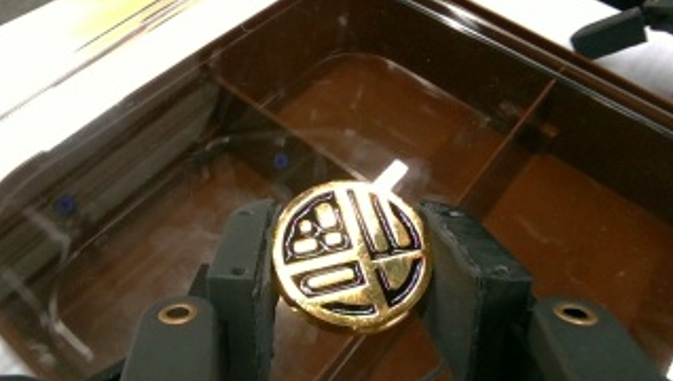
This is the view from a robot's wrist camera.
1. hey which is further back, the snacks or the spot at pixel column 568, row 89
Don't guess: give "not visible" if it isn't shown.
not visible
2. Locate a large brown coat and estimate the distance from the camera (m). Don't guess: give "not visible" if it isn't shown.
not visible
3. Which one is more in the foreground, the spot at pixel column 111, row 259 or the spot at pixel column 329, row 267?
I'd say the spot at pixel column 329, row 267.
